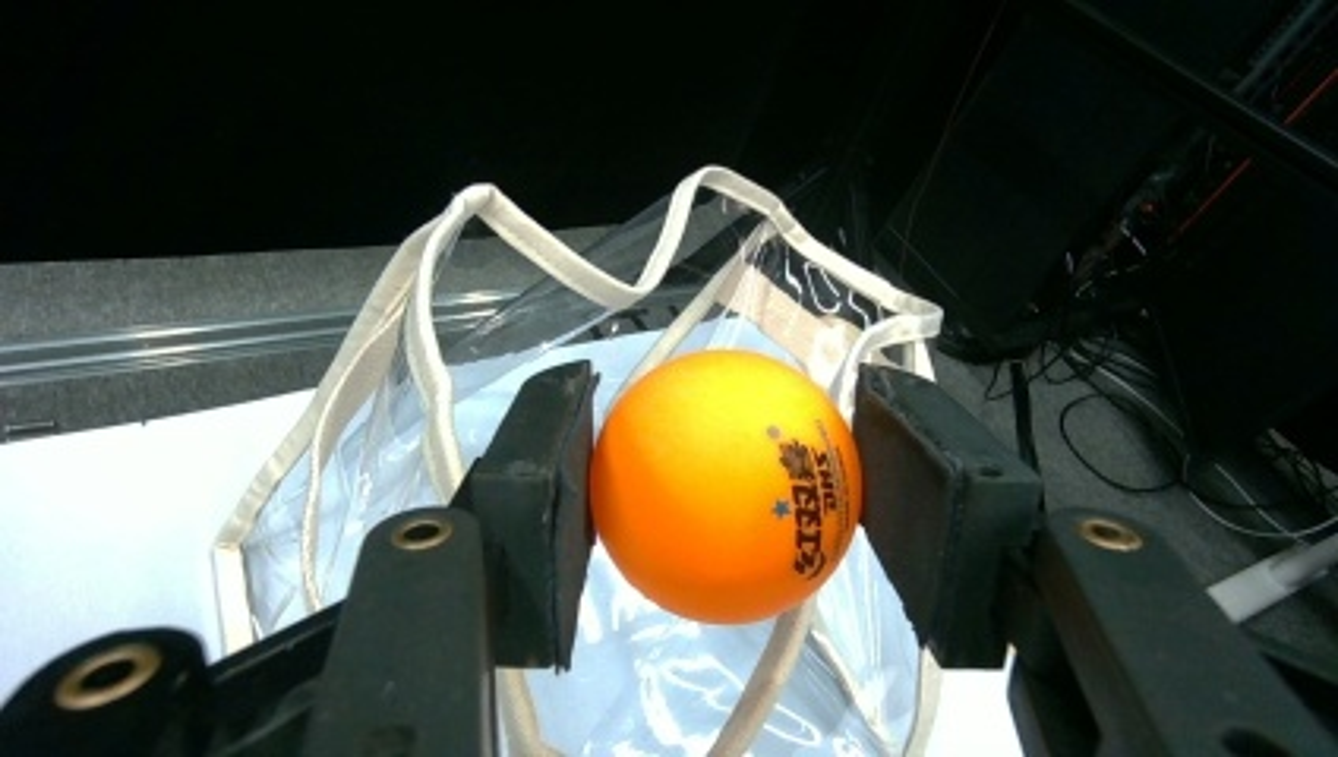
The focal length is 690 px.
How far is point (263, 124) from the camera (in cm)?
102.0
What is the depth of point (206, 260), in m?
1.19
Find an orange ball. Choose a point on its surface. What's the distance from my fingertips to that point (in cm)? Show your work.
Where the fingertips would meet: at (722, 417), depth ≈ 11.2 cm
Orange ball: at (721, 484), depth ≈ 8.0 cm
Forward = object depth - fingertip depth = 8.0 - 11.2 = -3.2 cm
Right of the fingertips ≈ -0.3 cm
Down from the fingertips ≈ 0.6 cm
Distance = sqrt(forward^2 + right^2 + down^2) = sqrt((-3.2)^2 + (-0.3)^2 + 0.6^2) = 3.3 cm
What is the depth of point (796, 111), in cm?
147.8
